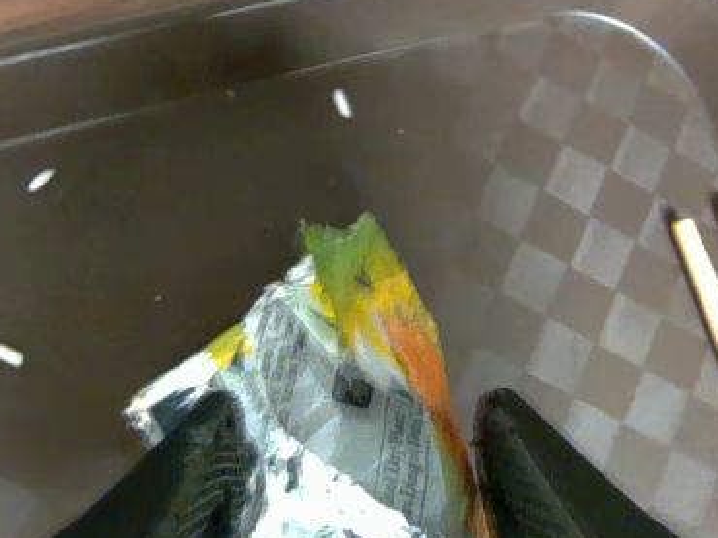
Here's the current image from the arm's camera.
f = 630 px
fingertip distance (the snack wrapper) (cm): 1.6
